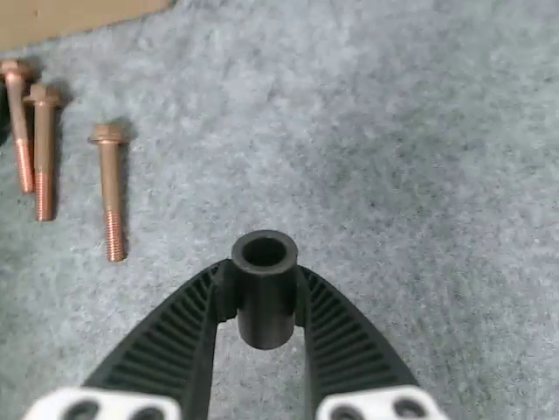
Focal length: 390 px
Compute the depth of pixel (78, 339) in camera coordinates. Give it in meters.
Estimated at 0.221 m.
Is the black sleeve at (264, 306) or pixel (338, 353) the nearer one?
Looks like pixel (338, 353).
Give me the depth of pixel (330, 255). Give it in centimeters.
About 21.3 cm from the camera.
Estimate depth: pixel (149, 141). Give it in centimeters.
It's 22.5 cm away.
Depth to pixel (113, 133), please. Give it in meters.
Estimated at 0.213 m.
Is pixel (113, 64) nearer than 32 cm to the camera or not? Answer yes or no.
yes
